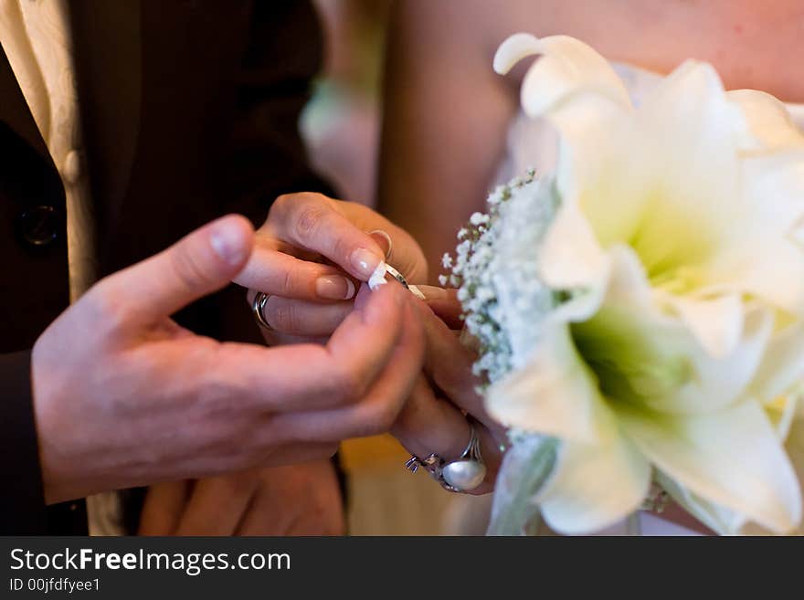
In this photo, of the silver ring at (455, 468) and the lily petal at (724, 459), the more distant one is the silver ring.
